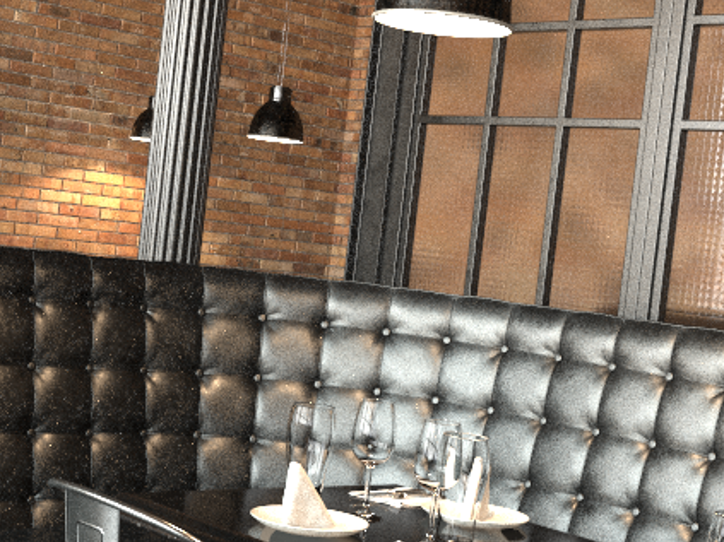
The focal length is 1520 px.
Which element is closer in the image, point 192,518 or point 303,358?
point 192,518

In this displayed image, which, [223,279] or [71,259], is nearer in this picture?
[71,259]

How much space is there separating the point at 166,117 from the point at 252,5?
527 cm

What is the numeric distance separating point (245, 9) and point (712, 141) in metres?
5.97

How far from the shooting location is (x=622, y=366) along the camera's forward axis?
392 centimetres

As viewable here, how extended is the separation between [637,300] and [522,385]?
1.78 ft

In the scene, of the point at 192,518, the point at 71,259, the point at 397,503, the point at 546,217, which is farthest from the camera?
the point at 546,217

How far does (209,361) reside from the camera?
428 cm

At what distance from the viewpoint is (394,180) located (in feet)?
17.2

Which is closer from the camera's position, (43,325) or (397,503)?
(397,503)

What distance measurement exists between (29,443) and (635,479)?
155 centimetres

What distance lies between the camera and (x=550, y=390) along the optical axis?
4.06 m

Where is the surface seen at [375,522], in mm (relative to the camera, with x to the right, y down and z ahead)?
(28, 515, 3100)

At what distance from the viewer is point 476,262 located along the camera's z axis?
16.3 ft

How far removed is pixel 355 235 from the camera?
5377 millimetres

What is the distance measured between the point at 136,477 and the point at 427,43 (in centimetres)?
191

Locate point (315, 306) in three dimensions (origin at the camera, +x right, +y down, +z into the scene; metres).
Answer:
(-0.13, 0.10, 4.38)

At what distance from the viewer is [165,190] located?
15.7 ft

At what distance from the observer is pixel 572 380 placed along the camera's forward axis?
401 centimetres

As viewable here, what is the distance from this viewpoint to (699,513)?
364cm

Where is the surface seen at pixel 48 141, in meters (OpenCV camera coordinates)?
(-1.86, -0.77, 9.01)

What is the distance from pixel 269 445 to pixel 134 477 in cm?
41

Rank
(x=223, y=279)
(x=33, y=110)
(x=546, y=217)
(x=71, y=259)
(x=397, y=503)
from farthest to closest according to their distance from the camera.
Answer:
(x=33, y=110)
(x=546, y=217)
(x=223, y=279)
(x=71, y=259)
(x=397, y=503)
